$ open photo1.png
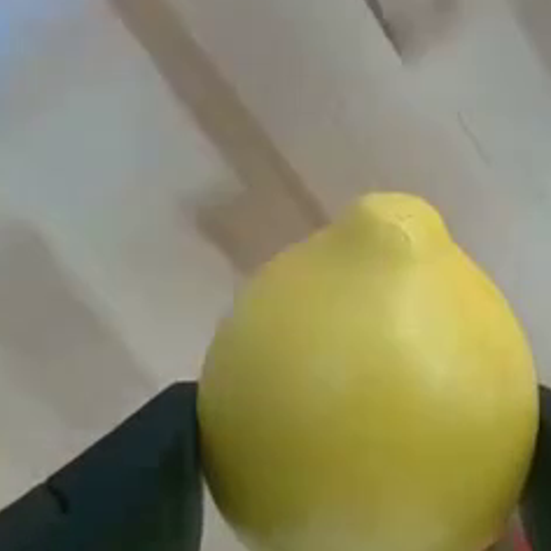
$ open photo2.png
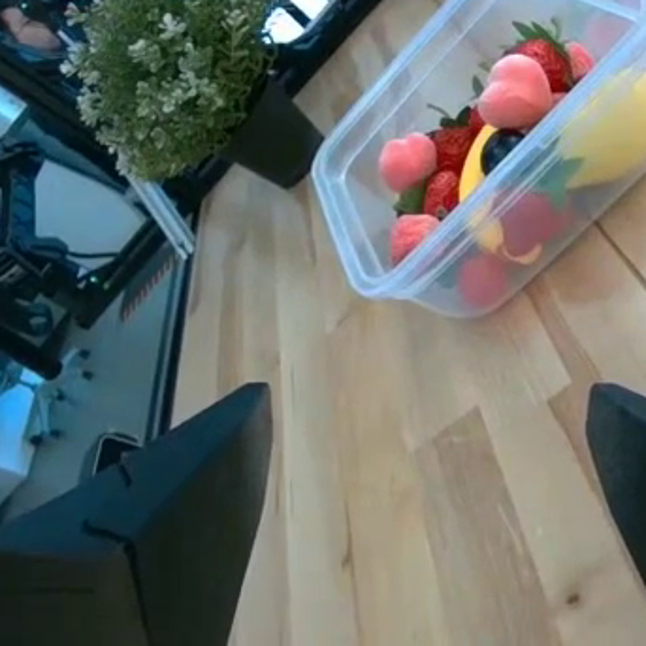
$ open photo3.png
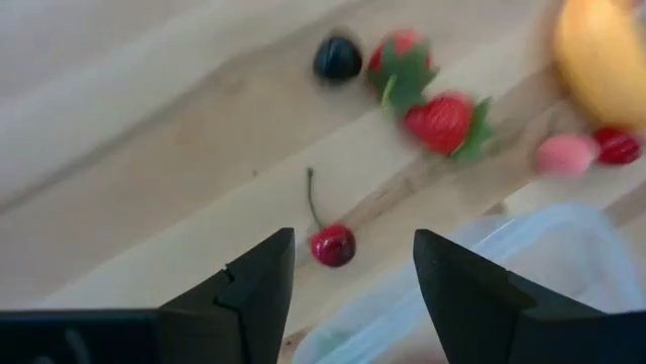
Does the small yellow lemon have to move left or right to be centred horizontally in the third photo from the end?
Left
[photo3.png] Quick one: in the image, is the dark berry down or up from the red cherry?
Up
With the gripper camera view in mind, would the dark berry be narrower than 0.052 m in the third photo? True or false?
True
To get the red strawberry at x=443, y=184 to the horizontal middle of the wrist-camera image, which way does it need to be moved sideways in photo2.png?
Left
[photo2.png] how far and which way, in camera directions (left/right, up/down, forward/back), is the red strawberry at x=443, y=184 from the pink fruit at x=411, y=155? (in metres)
Right by 0.017 m / down by 0.018 m / back by 0.012 m
